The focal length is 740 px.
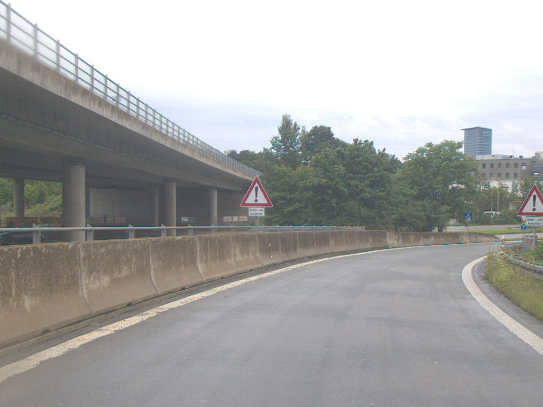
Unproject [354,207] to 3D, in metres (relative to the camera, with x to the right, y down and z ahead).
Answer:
(5.49, 0.26, 48.50)

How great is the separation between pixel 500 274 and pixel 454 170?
5371 centimetres

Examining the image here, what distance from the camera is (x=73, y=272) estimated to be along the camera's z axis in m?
10.3

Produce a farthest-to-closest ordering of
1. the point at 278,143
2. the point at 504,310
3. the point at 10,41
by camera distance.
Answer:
the point at 278,143 > the point at 10,41 > the point at 504,310

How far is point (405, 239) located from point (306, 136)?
34.9ft

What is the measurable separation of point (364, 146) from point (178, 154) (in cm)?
1592

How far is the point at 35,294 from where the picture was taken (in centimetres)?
915

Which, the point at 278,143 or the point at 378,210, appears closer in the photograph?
the point at 378,210

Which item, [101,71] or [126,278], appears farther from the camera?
[101,71]

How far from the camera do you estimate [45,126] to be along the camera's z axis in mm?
30312

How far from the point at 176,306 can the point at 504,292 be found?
28.3 ft

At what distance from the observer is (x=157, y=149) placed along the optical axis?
2098 inches

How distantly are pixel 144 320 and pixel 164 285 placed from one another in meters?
3.26

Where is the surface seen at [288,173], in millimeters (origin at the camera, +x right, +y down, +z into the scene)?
(1213, -2039, 52898)

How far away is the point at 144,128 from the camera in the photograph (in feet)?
130

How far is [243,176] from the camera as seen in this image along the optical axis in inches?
1048

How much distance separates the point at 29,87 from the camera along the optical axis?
24749mm

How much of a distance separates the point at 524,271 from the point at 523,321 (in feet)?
21.0

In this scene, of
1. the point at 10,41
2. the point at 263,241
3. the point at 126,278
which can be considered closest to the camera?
the point at 126,278

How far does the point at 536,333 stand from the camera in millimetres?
10468

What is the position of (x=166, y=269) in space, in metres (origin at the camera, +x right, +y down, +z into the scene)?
(-2.00, 1.20, 14.32)

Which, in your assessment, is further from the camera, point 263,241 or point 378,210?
point 378,210

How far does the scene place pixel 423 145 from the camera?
240ft
